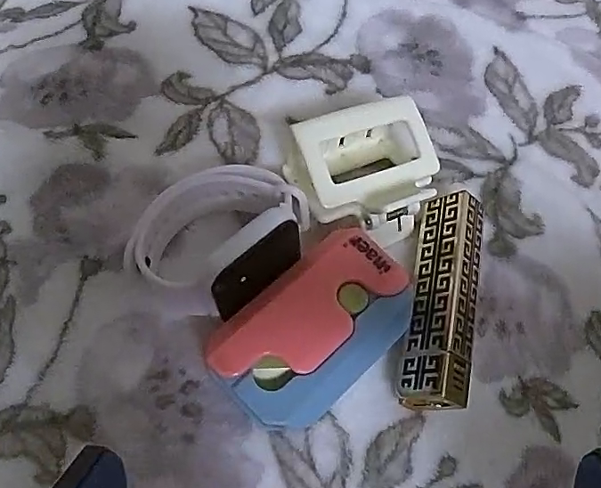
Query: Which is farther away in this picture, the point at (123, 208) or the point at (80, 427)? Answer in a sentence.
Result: The point at (123, 208) is further.
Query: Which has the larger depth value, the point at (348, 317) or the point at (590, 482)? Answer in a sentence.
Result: The point at (348, 317) is further.
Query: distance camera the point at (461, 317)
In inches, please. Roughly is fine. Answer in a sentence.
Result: It's about 7 inches away.
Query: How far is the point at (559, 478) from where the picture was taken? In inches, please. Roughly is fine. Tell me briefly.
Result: Estimated at 7 inches.
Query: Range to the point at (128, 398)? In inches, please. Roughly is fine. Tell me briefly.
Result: Estimated at 7 inches.
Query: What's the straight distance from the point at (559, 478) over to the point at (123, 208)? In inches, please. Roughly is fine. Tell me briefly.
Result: Looks like 8 inches.
